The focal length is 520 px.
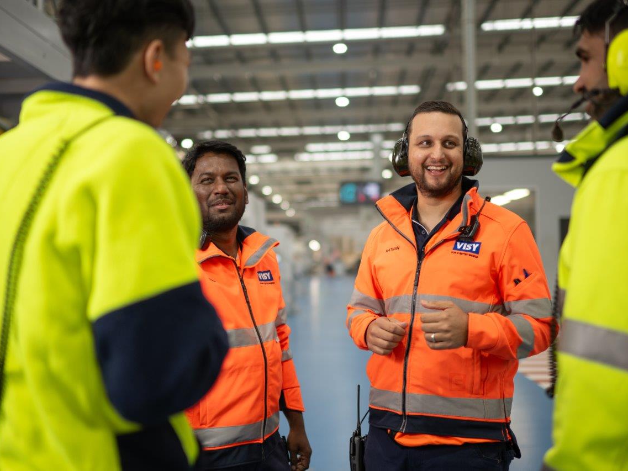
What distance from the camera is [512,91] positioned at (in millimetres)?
14725

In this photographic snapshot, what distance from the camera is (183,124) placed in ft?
54.7

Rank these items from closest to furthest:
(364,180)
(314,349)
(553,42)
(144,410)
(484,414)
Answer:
(144,410) → (484,414) → (314,349) → (553,42) → (364,180)

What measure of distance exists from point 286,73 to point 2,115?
26.3 feet

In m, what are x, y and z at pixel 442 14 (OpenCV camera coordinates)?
(2.52, -4.33, 10.06)

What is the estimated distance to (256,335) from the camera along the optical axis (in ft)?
6.29

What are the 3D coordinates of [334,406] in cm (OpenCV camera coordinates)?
(22, 182, 552)

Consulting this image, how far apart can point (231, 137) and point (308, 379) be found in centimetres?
1332

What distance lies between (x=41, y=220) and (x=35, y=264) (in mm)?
66

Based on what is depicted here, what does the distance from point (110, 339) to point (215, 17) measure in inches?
397

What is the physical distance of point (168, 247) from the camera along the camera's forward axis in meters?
0.78

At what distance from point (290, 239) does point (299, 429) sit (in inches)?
581

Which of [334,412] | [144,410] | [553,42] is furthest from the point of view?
[553,42]

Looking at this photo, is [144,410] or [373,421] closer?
[144,410]

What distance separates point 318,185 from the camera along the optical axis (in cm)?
3044

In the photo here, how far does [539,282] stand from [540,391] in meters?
4.80

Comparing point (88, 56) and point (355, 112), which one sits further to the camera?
point (355, 112)

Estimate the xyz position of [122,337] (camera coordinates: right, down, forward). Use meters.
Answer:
(-0.27, 0.15, 0.75)

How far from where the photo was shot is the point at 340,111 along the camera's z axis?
1571 centimetres

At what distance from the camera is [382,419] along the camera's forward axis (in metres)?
1.87

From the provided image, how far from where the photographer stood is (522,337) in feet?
5.69

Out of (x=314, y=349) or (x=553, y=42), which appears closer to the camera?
(x=314, y=349)

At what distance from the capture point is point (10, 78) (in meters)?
4.26
